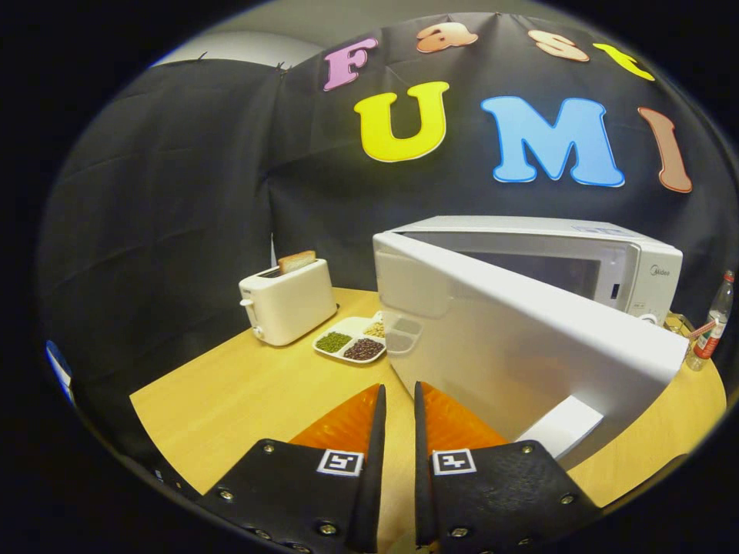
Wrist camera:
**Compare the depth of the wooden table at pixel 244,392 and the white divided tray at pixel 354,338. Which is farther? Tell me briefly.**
the white divided tray

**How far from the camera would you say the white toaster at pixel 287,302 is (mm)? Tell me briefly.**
Close to 525 millimetres.

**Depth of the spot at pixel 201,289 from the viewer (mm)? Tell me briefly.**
Approximately 736 millimetres.

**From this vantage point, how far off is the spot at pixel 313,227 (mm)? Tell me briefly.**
Close to 876 millimetres.

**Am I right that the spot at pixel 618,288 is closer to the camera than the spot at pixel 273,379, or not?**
Yes.

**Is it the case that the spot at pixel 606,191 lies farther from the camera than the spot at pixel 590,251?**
Yes.

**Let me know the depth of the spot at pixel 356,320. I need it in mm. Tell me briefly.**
It's 603 millimetres away.

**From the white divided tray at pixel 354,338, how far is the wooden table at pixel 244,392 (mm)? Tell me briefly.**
Just about 261 millimetres.

